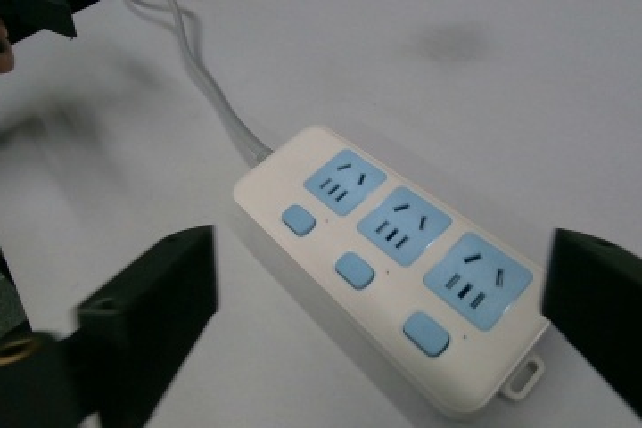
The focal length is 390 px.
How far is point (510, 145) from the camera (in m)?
0.235
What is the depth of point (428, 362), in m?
0.152
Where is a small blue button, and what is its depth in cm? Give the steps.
Pixel: (423, 330)
Endpoints: (410, 317), (442, 350)
Size in the image = √((442 - 410)² + (350 - 317)²) = 46 px
True size ≈ 1.8 cm
Depth = focal length × true size / size in the image = 390 × 1.8 / 46 = 15.3 cm
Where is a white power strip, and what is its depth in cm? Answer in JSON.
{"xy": [434, 288], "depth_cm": 16.7}
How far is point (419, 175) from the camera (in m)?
0.236
